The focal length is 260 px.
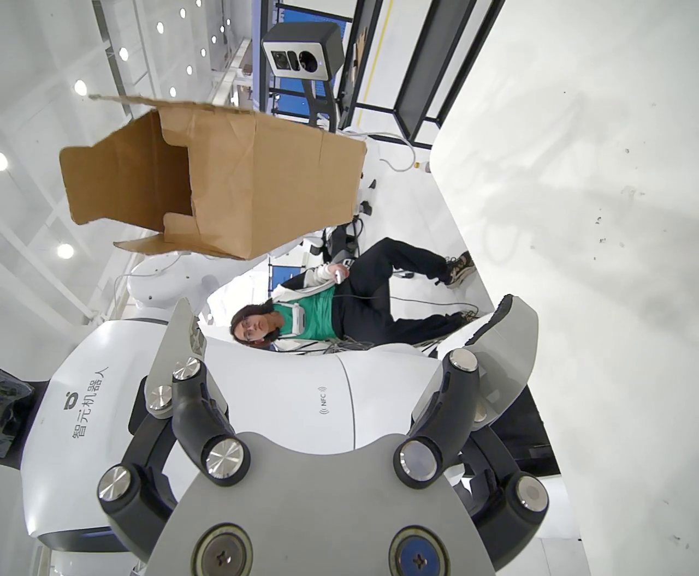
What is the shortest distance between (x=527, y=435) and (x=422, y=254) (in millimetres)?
847

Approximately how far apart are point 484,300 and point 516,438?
2.210 feet

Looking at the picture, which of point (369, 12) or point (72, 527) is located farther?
point (369, 12)

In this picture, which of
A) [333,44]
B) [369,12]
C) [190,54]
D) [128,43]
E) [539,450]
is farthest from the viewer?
[190,54]

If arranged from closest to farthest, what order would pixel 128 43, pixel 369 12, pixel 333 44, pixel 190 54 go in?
1. pixel 333 44
2. pixel 369 12
3. pixel 128 43
4. pixel 190 54

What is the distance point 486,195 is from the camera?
0.38 m

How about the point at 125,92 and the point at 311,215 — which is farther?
the point at 125,92

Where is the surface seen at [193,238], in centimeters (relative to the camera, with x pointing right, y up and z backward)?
(-8.5, 2.8, -16.3)

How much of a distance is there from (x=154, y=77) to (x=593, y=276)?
550.8 centimetres

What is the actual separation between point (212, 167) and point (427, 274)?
1337mm

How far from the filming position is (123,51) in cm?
318.3

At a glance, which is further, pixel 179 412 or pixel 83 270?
pixel 83 270

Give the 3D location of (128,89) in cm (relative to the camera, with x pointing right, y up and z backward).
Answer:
(-275.3, 272.3, -343.7)

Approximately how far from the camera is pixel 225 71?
4.97 m

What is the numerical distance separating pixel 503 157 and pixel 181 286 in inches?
22.28

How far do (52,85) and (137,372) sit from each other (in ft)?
13.66

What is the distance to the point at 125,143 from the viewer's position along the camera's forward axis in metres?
0.14

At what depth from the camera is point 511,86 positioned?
0.33 metres

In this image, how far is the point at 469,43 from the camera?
1.09 meters

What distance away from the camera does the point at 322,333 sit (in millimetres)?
1355

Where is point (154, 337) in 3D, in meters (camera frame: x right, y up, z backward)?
(-0.239, -0.073, -0.362)

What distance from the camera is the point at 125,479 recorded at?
65mm

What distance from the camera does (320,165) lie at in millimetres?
192
